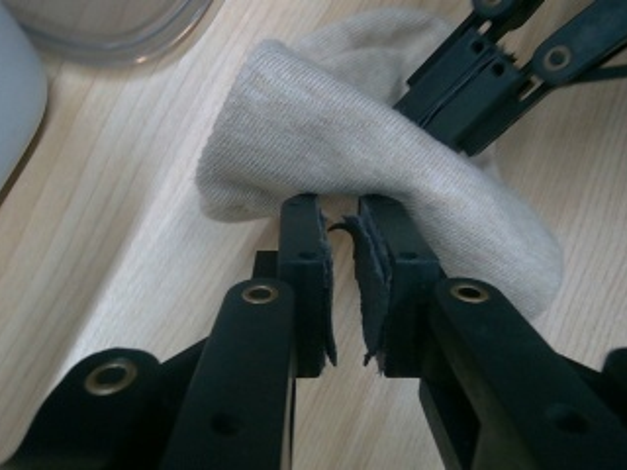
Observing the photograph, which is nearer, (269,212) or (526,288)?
(526,288)

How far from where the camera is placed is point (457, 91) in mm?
104

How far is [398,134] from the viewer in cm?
7.9

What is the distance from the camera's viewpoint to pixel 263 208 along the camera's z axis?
0.103 meters

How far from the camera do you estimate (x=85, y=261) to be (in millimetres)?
134

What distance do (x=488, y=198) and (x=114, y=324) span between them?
11.2cm

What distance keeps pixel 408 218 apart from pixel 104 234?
10.0 centimetres

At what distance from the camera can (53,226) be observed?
0.448 ft

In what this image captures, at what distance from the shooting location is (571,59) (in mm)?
91

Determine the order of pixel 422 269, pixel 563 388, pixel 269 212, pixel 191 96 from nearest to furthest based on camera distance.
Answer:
1. pixel 563 388
2. pixel 422 269
3. pixel 269 212
4. pixel 191 96

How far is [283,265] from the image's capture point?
76 mm

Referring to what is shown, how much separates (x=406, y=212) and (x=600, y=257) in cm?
8.8

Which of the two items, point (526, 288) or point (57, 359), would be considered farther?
point (57, 359)

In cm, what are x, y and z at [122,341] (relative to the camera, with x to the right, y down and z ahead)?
(-5.8, 3.3, 12.8)

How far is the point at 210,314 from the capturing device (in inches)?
5.15

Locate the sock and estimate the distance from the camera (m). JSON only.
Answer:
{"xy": [353, 147], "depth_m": 0.080}

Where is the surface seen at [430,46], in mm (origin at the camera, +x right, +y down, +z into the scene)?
(40, -65, 146)

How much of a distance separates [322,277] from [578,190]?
0.111 m
